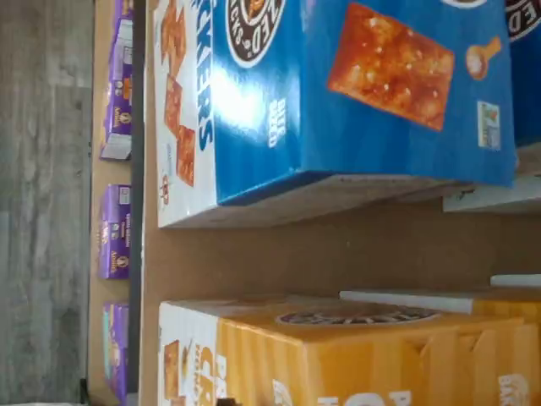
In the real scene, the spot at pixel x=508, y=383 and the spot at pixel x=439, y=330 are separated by 26mm, point to point.
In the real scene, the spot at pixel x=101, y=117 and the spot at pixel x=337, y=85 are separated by 827mm, point to point.
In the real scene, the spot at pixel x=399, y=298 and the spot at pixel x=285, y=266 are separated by 88mm, point to point.
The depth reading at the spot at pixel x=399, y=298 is 294mm.
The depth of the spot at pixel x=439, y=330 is 129mm.
